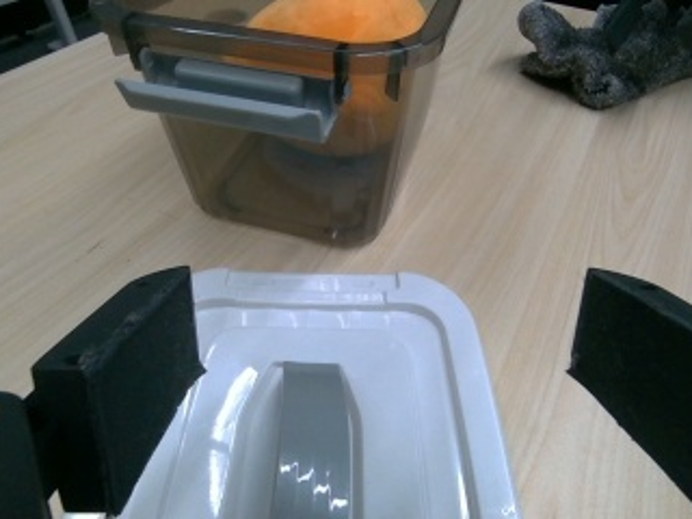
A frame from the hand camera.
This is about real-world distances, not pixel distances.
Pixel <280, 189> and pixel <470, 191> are 14.0cm apart.
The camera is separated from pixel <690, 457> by 7.1cm.
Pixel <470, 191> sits 32.7cm from the camera.
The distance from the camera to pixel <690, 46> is 41.1cm.
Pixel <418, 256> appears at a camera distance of 28.5cm.
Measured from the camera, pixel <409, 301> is 24.5cm away.
